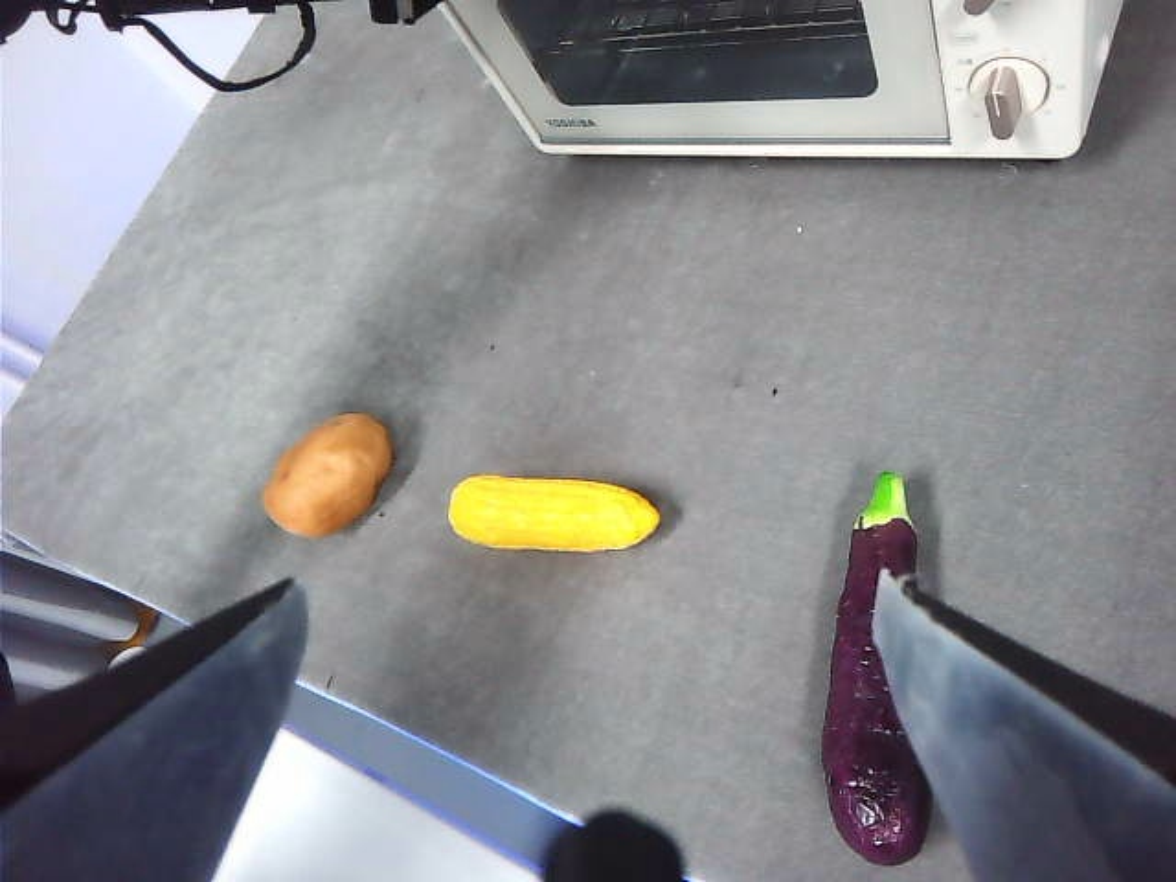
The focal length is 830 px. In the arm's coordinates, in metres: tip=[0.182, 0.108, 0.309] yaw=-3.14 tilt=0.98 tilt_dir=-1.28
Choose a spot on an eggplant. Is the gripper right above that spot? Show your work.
Eggplant: at (879, 794)
Going straight down, the gripper lands at: (839, 813)
Error right in the image: about 0.017 m
Error up in the image: about 0.006 m
Image right, in the arm's axes = (cos(yaw), sin(yaw)) = (cos(-3.14), sin(-3.14)) = (-1.000, -0.002)
Image up, in the arm's axes = (-sin(yaw), cos(yaw)) = (0.002, -1.000)
Move = error right * image right + error up * image up = 0.017 * (-1.000, -0.002) + 0.006 * (0.002, -1.000) = (-0.017, -0.006) m
Goal = tip + move = (0.182, 0.108) + (-0.017, -0.006) = (0.165, 0.102) m
Distance to move = sqrt((-0.017)^2 + (-0.006)^2) = 0.018 m
Lined up (within 0.02 m)? 0.018 < 0.02, so yes
